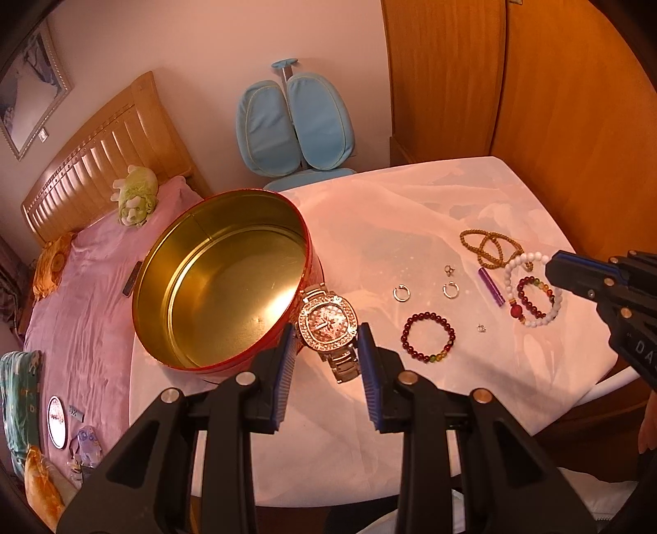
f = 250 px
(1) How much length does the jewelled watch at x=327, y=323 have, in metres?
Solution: 0.058 metres
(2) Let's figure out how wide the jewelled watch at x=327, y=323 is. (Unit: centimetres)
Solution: 2.8 centimetres
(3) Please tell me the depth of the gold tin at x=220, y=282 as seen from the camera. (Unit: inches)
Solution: 14.4 inches
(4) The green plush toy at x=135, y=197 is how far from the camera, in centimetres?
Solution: 81.2 centimetres
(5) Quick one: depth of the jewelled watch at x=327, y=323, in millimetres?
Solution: 126 millimetres
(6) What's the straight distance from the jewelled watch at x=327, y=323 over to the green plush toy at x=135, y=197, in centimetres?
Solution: 111.3 centimetres
